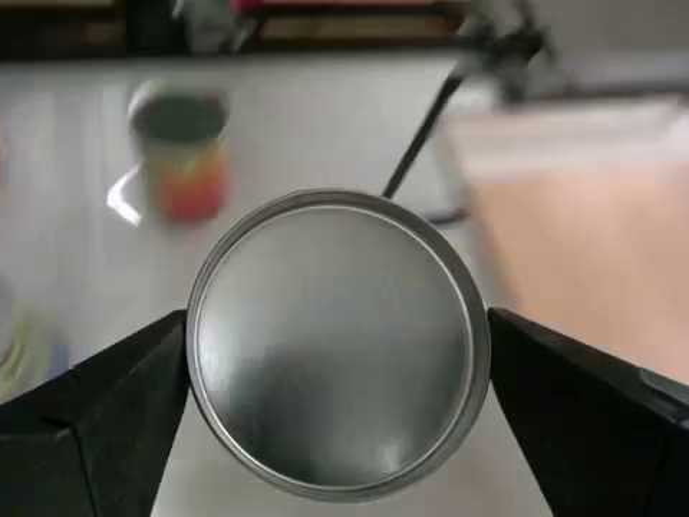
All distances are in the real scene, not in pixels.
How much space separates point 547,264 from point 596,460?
24.7cm

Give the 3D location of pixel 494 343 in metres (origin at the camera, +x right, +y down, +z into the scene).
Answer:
(0.033, 0.019, 0.106)

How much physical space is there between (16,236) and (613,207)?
45.0cm

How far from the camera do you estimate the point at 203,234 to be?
389 mm

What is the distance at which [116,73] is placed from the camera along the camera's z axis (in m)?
0.445

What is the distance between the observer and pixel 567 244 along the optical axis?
0.316 m

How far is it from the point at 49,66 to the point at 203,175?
9.58 inches

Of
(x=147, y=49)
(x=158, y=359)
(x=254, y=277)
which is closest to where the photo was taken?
(x=158, y=359)

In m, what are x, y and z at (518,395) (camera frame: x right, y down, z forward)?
(0.035, 0.027, 0.095)

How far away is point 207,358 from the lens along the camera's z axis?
0.100 meters

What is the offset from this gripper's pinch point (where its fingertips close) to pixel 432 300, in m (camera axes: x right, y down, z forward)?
(0.018, -0.009, 0.001)

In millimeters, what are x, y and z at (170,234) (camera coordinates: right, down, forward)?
(-147, -20, 382)

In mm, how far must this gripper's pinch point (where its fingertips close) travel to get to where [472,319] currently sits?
28

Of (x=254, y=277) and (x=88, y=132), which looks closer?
(x=254, y=277)

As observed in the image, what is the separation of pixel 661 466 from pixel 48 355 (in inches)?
14.17

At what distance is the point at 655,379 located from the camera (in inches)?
3.00

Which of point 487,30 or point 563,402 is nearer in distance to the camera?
point 563,402

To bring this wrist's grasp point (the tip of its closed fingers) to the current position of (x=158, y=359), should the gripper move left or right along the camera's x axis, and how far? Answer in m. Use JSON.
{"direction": "left", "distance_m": 0.036}

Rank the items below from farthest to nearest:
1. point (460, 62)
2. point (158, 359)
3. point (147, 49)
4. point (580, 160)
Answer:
1. point (460, 62)
2. point (147, 49)
3. point (580, 160)
4. point (158, 359)

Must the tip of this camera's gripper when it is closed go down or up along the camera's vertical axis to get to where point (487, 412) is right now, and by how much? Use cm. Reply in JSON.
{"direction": "down", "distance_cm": 10.3}

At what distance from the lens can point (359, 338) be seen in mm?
107

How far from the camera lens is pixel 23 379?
27.7 cm

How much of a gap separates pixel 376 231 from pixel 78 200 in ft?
1.165

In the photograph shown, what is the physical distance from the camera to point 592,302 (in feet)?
0.978

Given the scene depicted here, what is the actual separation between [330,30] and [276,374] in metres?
0.512

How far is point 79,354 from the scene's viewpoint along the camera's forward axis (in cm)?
32.5

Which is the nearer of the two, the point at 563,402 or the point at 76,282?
the point at 563,402
